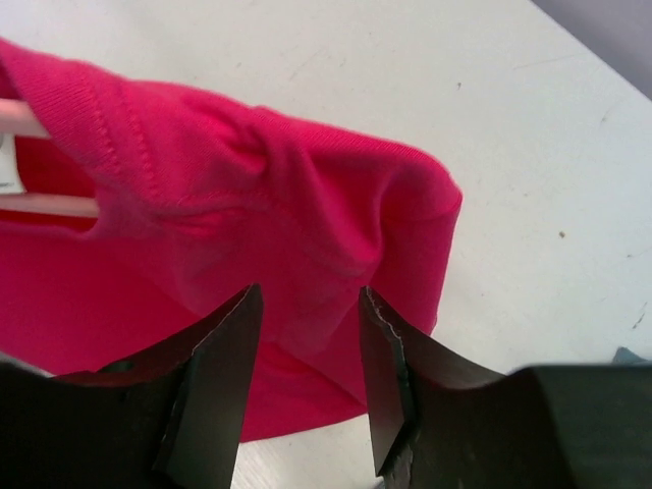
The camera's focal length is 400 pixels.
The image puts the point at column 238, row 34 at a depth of 0.48 m.
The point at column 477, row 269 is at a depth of 0.41 m.
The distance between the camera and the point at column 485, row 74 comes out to 0.48 m.
